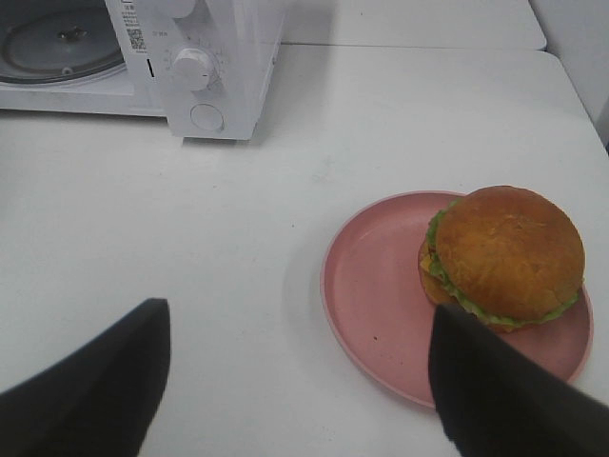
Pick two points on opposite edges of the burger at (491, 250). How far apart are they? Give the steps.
True size ≈ 10.5 cm
Opposite edges: (429, 222), (578, 289)
Size in the image = sqrt((578 - 429)^2 + (289 - 222)^2) = 163 px
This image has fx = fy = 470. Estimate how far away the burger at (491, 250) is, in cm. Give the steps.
Distance = focal length * true size / size in the image = 470 * 10.5 / 163 = 30.3 cm
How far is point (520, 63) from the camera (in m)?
0.64
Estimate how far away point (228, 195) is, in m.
0.49
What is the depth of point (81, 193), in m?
0.50
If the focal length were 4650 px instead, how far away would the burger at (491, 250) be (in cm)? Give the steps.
Distance = focal length * true size / size in the image = 4650 * 10.5 / 163 = 299.5 cm
